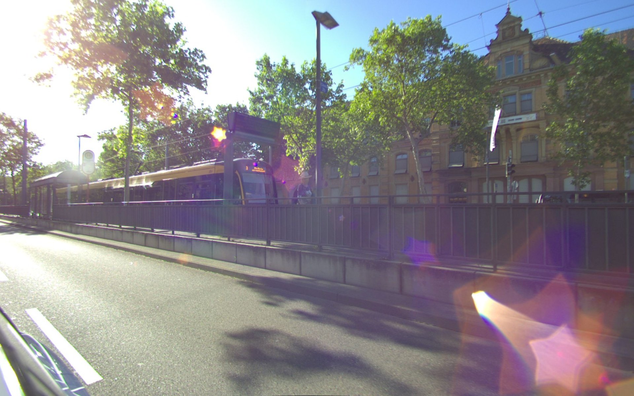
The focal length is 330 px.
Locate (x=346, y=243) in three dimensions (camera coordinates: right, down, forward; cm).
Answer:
(58, 75, 550)

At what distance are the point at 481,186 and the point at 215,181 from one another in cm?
2994

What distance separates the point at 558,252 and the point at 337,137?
64.9 ft

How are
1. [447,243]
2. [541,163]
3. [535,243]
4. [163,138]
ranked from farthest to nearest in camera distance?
[163,138] > [541,163] > [447,243] > [535,243]

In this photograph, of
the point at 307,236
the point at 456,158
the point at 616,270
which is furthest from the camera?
the point at 456,158

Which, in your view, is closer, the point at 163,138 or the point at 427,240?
the point at 427,240

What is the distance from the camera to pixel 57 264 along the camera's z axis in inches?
353

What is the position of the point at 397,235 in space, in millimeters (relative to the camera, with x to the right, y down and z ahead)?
(1274, 566, 4910)

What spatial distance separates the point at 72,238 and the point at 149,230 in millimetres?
7898

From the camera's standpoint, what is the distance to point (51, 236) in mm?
17444

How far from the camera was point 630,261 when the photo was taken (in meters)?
3.25

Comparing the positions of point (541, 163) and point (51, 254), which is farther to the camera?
point (541, 163)

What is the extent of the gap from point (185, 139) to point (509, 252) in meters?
53.8

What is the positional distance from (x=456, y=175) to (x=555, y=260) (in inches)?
1399

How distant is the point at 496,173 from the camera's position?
33.6 metres

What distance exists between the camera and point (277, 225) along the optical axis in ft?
21.8

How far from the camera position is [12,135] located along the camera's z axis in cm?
3471

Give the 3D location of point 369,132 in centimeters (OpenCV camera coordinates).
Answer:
(624, -688, 3622)

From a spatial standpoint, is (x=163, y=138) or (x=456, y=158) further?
(x=163, y=138)

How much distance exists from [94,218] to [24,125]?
31627 mm

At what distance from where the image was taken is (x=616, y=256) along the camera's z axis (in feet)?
10.9

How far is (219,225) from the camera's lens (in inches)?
314

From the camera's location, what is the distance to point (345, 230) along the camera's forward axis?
5.55 m
